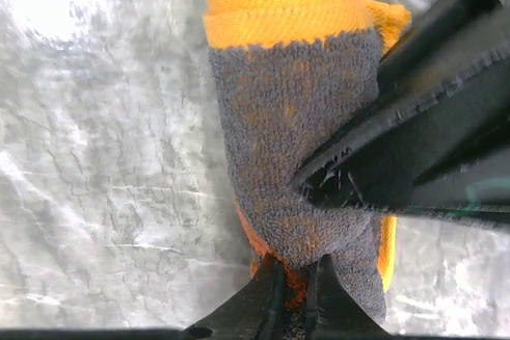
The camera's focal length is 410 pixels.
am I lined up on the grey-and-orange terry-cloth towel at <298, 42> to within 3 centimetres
nope
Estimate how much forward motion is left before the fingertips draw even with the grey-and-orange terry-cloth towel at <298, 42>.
about 0.6 inches
